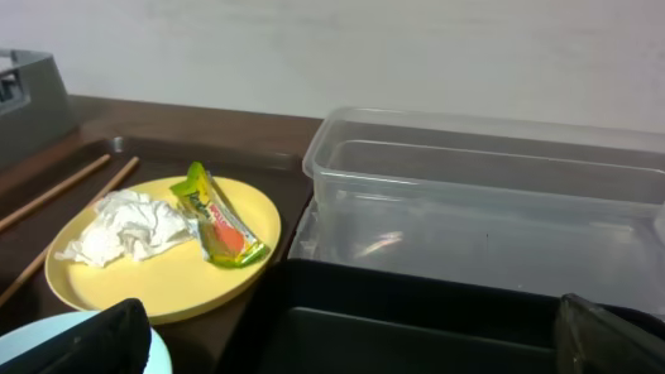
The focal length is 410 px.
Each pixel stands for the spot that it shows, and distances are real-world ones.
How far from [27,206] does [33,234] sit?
0.05 meters

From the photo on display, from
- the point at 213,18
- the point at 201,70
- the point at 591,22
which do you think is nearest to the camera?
the point at 591,22

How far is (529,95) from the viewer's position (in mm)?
551

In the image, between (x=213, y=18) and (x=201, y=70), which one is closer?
(x=213, y=18)

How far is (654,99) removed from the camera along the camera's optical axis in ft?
1.70

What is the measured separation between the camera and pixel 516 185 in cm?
39.4

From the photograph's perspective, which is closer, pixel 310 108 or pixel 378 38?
pixel 378 38

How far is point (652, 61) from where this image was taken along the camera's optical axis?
49.9 centimetres

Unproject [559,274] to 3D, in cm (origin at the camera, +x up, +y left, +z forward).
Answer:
(-6.5, -16.8, 29.8)

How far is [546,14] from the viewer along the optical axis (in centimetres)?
49.9

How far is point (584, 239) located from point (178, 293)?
0.981 feet

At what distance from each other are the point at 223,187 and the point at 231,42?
11.03 inches

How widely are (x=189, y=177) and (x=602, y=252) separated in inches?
14.06

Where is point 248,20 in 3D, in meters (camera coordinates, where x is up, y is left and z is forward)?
(0.236, 0.119, 0.581)

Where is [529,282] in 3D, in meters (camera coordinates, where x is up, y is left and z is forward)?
(-0.073, -0.150, 0.308)

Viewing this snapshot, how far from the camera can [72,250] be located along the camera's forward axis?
13.68 inches

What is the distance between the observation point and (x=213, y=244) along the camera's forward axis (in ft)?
1.17

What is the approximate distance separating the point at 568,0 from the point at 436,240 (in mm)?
384

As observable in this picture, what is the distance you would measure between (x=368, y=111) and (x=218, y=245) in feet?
0.60

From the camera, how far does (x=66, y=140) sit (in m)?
0.55

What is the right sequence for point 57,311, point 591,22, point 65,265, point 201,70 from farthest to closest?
point 201,70
point 591,22
point 65,265
point 57,311

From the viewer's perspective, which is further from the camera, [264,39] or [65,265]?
[264,39]

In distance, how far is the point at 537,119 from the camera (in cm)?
56.4
